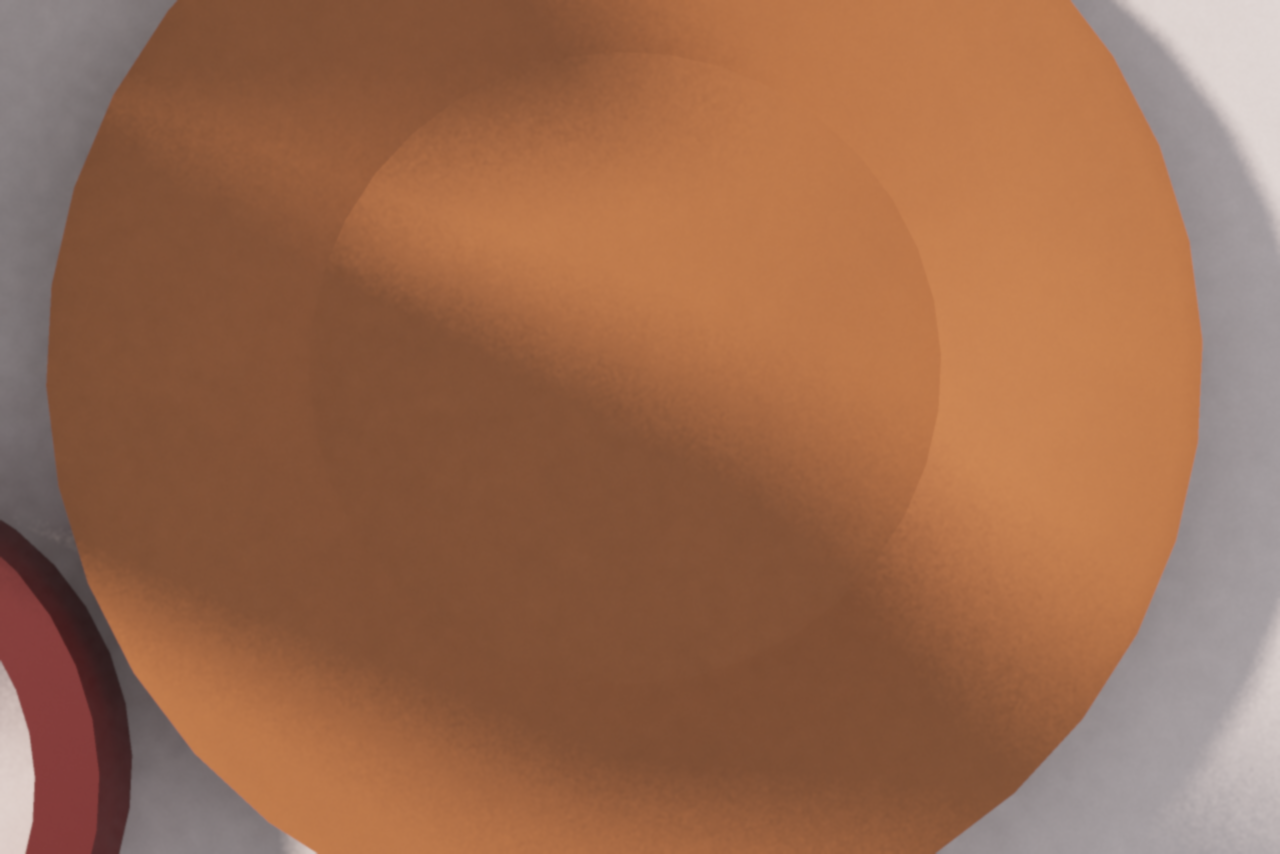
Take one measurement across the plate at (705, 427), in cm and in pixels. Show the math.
Real size ≈ 17.4 cm
Opposite edges: (51, 427), (1198, 427)
Size in pixels = 1198 − 51 = 1147 px
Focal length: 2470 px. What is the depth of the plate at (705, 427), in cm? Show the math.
Distance = focal length × real size / size in pixels = 2470 × 17.4 / 1147 = 37.5 cm
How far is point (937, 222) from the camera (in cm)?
38.6
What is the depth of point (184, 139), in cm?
37.8
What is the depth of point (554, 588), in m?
0.39
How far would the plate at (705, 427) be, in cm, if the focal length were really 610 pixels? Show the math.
Distance = focal length × real size / size in pixels = 610 × 17.4 / 1147 = 9.3 cm
